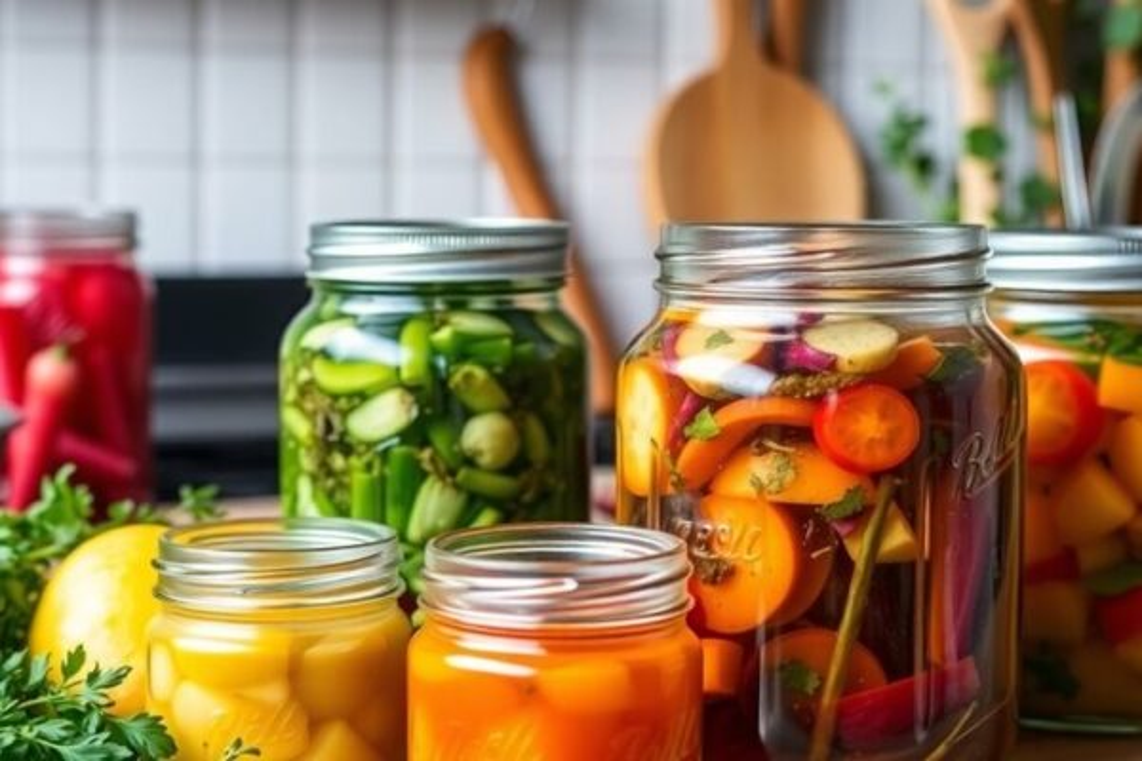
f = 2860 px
Does the glass mason jar at (436, 381) surpass 2 inches in width?

Yes

How long is the sliced carrot at (788, 476) please, in inches?

1.6

What's the physical length of the cucumber slice at (351, 375), in inches?

1.0

